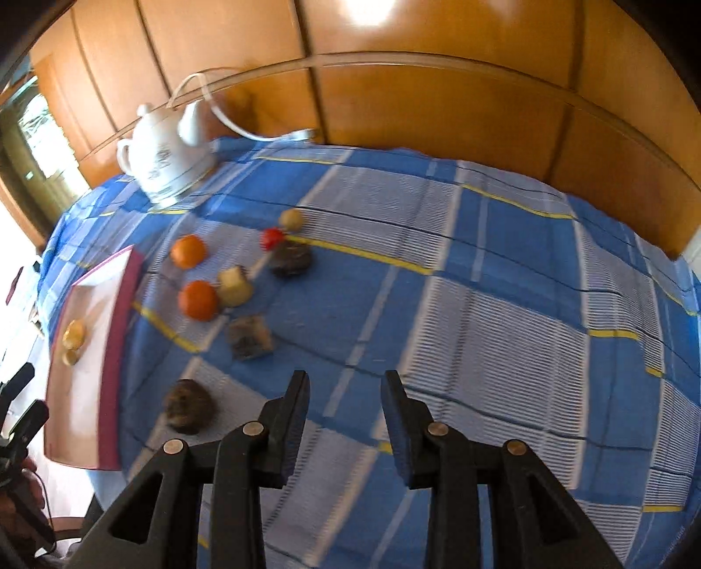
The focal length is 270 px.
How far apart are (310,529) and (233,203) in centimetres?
37.2

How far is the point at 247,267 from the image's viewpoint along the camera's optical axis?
0.266m

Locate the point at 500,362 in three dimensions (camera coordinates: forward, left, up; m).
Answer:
(0.184, -0.123, -0.045)

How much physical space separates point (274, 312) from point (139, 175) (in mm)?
380

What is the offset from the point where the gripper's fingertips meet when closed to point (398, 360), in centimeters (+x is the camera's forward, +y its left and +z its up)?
(6.9, -4.0, -0.4)

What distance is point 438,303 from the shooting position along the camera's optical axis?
21.8cm

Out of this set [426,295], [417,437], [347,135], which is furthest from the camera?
[347,135]

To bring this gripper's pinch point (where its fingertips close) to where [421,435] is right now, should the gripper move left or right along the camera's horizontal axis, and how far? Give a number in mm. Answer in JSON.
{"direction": "right", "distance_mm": 23}

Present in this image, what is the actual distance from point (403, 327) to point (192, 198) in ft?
1.250

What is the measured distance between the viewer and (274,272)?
24.1 cm

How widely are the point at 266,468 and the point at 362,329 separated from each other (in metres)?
0.160

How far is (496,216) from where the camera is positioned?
263mm

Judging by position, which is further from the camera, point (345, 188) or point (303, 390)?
point (345, 188)

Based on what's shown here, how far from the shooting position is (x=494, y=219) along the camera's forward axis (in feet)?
0.851

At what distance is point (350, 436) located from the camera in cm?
17.2

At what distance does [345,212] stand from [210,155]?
1.016ft

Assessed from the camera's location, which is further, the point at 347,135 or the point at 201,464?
the point at 347,135

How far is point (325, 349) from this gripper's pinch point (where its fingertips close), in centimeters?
8.3

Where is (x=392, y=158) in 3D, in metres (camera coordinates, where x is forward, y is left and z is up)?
(0.341, -0.068, 0.212)

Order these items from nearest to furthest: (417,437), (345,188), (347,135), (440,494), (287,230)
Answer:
(440,494), (417,437), (287,230), (345,188), (347,135)

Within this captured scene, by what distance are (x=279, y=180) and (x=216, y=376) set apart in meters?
0.275

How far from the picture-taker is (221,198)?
13.29 inches

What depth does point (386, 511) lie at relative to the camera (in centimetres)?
13.8

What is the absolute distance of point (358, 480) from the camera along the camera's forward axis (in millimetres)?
153

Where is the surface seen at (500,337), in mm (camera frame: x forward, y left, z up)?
(194, -128, -26)

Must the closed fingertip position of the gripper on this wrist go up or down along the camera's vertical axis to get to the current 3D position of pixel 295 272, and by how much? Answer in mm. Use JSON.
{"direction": "up", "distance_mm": 67}

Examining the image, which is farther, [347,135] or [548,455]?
[347,135]
